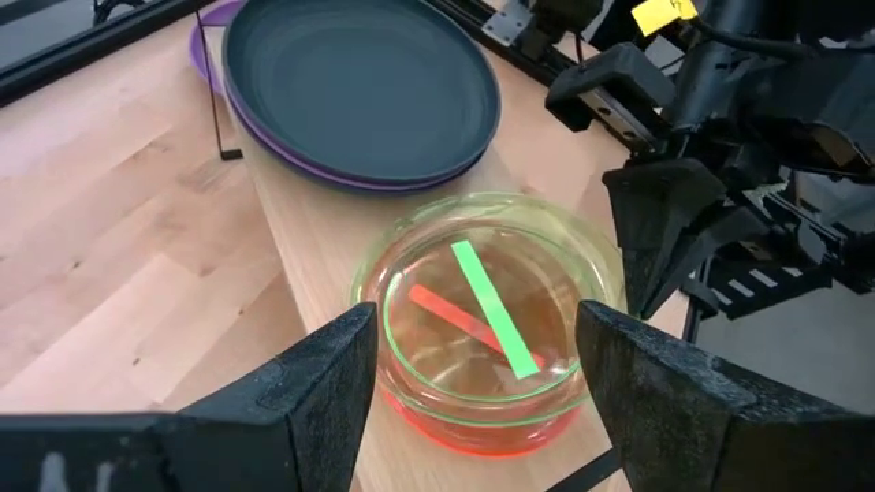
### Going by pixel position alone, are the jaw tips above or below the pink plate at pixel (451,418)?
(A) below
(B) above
B

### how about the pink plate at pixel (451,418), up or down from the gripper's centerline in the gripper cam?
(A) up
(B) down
B

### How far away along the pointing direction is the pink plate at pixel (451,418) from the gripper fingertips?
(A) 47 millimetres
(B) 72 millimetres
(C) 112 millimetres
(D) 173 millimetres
C

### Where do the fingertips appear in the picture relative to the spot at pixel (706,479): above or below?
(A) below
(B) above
B

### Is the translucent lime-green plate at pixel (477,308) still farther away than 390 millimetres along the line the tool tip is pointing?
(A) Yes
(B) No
B

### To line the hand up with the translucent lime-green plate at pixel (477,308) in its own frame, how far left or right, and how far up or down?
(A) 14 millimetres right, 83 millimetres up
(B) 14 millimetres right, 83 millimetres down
B

